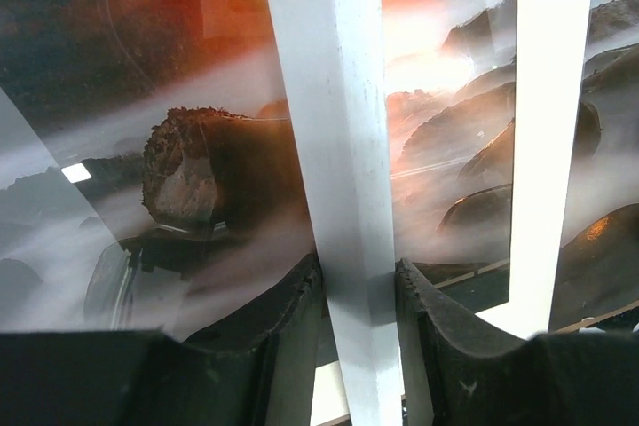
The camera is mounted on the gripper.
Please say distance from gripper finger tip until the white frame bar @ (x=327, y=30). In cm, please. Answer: 8.4 cm
